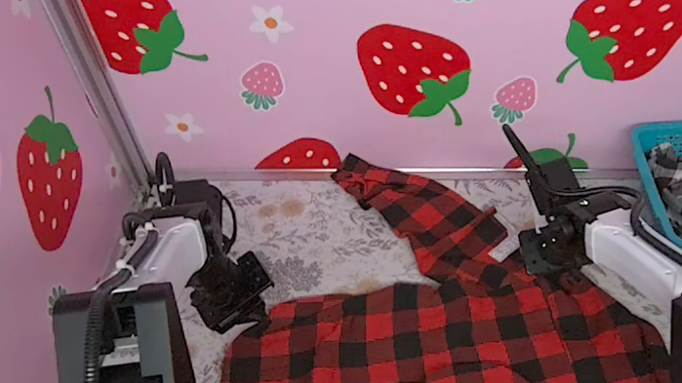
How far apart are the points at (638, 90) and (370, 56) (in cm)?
42.9
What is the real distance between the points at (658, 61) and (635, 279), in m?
0.488
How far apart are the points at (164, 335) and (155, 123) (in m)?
0.713
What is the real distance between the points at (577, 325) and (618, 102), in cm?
37.9
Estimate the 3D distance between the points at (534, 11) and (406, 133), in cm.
29.0
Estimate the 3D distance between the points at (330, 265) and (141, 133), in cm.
40.7
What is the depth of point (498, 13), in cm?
104.1
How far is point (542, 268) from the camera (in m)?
1.014
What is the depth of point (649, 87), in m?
1.133
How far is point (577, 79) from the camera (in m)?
1.129
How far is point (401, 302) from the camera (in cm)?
103.7
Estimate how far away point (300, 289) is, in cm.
108.6
